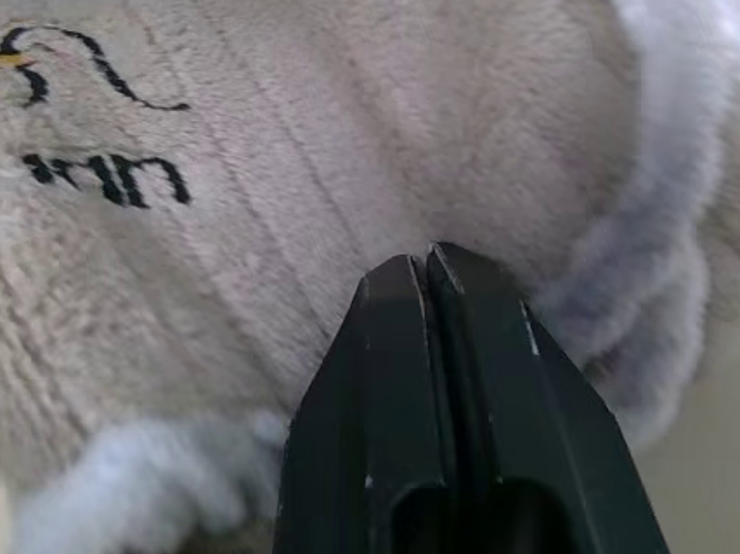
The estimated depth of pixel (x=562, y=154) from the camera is 0.089 metres.
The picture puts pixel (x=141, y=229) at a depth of 0.087 metres.
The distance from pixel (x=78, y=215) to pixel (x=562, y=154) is 0.062 metres.
